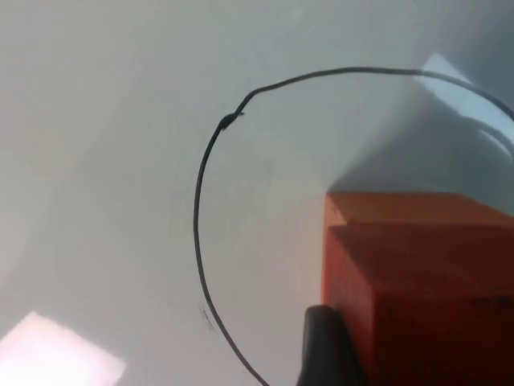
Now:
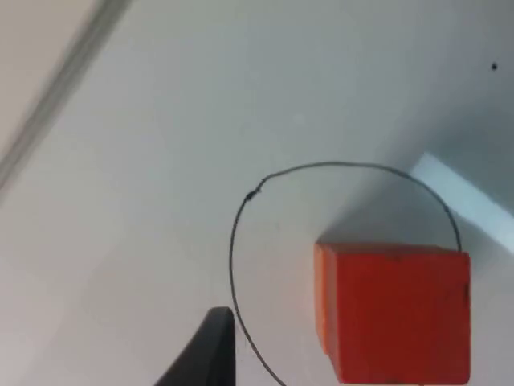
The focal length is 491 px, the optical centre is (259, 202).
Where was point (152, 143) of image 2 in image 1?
[69, 37]
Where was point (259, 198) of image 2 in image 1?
[242, 123]
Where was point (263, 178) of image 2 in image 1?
[248, 95]
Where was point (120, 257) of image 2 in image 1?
[36, 213]
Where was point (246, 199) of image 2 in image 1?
[221, 127]
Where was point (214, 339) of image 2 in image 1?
on the gripper
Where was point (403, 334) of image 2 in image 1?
out of view
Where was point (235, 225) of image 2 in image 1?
[206, 167]
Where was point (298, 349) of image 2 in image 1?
[298, 339]
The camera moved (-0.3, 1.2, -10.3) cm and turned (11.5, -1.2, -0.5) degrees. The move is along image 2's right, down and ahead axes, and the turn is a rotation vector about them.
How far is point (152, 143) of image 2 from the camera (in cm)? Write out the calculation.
In image 1: (69, 37)
Lens distortion: small
Corrected for the turn = (69, 37) rotated by (-11.5, 1.2, 0.5) degrees = (90, 140)
Disparity in x = 90 − 152 = -62 px
Pixels from centre = 90 − 259 = -169 px
Depth = (focal length × move right − pixels from centre × move ahead) / disparity = (491 × (-0.3) − (-169) × (-10.3)) / (-62) = (-147.3 − 1740.7) / (-62) = -1888 / (-62) = 30.5 cm
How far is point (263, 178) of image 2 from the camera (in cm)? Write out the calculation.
In image 1: (248, 95)
Lens distortion: small
Corrected for the turn = (248, 95) rotated by (-11.5, 1.2, 0.5) degrees = (259, 195)
Disparity in y = 195 − 178 = 17 px
Pixels from centre = 195 − 202 = -7 px
Depth = (focal length × move down − pixels from centre × move ahead) / disparity = (491 × 1.2 − (-7) × (-10.3)) / 17 = (589.2 − 72.1) / 17 = 517.1 / 17 = 30.4 cm
